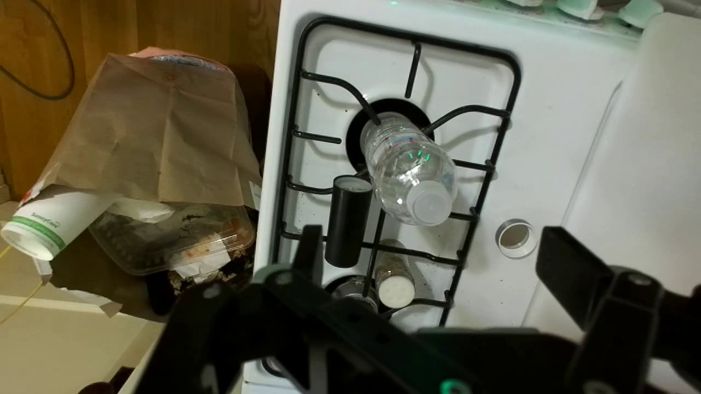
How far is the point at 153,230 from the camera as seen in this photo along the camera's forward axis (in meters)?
0.694

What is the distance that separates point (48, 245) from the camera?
48.5 cm

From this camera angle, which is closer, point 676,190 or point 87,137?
point 676,190

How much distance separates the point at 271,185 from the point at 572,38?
0.347 metres

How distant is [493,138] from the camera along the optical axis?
1.444 ft

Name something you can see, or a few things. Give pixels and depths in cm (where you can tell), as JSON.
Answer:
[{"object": "bench", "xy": [553, 125], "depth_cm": 43.1}, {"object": "clear bottle", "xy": [411, 172]}]

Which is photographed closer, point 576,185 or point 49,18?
point 576,185

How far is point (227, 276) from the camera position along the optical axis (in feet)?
2.424

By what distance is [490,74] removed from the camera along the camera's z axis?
0.417 metres

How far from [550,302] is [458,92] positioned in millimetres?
286

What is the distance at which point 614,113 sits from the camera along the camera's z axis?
425mm

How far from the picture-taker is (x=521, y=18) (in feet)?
1.296

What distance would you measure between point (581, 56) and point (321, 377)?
0.433m

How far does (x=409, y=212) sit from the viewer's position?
27.9 centimetres

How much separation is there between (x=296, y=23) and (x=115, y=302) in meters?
0.503

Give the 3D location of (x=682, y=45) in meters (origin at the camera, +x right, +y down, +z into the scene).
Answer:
(0.326, -0.152, 0.399)

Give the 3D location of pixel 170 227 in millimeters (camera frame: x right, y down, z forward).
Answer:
(-309, 48, 677)

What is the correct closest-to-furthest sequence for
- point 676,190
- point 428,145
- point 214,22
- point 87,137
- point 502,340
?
point 502,340 < point 428,145 < point 676,190 < point 87,137 < point 214,22
